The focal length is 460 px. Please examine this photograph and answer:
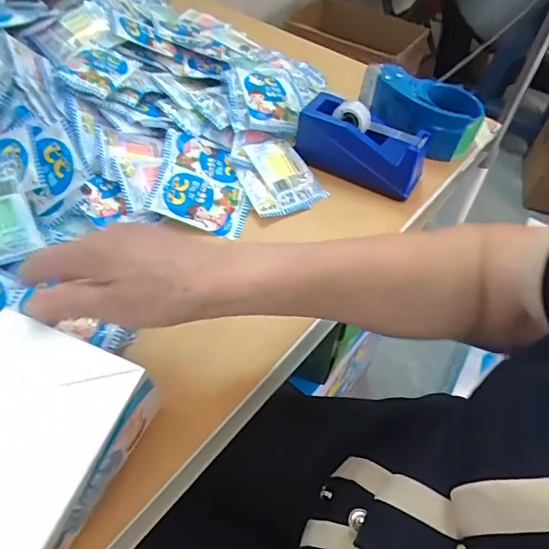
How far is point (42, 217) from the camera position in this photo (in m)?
0.449

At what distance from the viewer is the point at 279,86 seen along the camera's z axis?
0.586 metres

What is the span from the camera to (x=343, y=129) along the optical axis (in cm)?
52.2

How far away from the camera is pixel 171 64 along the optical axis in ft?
1.901

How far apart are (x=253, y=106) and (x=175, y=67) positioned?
0.120 m

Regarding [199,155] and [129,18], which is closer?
[199,155]

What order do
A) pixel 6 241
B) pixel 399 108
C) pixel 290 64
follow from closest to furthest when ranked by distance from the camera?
pixel 6 241
pixel 399 108
pixel 290 64

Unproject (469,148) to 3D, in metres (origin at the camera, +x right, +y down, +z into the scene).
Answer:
(0.256, -0.165, 0.604)

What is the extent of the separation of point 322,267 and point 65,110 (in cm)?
33.6

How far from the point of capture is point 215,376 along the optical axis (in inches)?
15.41

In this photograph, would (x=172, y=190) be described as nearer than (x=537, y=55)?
Yes

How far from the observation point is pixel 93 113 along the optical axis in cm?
48.9

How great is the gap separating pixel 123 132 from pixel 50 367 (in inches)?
12.16

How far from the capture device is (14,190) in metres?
0.431

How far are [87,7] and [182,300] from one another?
1.552 ft

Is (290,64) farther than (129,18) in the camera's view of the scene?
Yes

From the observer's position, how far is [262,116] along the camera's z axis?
547mm

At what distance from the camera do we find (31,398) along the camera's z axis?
0.899 feet

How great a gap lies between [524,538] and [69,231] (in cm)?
42.9

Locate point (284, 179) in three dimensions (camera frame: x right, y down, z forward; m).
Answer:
(0.012, -0.108, 0.527)

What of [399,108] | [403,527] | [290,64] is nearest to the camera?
[403,527]

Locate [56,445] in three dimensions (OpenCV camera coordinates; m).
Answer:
(-0.125, 0.098, 0.264)

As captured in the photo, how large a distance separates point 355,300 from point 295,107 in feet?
1.097
